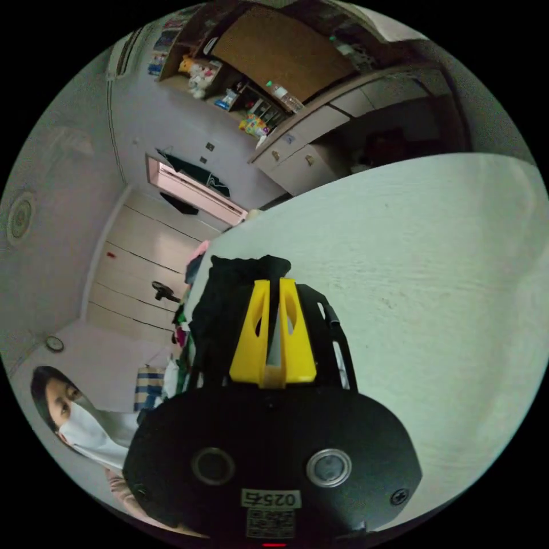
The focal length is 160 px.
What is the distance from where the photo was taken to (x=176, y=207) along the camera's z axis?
2.536 m

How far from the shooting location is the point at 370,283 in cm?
14.0

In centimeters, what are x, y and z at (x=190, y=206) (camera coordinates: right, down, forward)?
(-164.8, -138.3, 263.3)

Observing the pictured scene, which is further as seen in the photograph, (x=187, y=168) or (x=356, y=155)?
(x=187, y=168)

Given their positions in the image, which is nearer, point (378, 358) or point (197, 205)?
point (378, 358)

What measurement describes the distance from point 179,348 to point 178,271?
2207mm

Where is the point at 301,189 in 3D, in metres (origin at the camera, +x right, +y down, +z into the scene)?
(0.191, -0.698, 1.121)

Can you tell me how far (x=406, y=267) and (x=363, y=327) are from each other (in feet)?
0.223

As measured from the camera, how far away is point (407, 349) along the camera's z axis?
95mm

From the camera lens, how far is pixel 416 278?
0.107 metres

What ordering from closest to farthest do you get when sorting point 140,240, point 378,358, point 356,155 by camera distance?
point 378,358 < point 356,155 < point 140,240

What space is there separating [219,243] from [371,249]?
0.618 metres

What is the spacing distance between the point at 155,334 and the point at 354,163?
423.3 cm

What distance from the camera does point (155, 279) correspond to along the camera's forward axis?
2.776 m

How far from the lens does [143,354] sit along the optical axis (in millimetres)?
2341

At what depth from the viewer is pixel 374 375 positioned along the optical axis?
0.107 metres

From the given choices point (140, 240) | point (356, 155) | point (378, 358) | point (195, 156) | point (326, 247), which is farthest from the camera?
point (140, 240)

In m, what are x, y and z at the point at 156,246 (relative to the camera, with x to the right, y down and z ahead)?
(-2.433, -0.659, 2.691)

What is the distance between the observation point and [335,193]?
0.718 feet

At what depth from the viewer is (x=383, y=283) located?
131 millimetres

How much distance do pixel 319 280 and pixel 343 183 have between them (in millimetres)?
161

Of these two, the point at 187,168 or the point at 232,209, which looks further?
the point at 232,209

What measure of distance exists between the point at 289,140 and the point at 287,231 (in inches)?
34.22
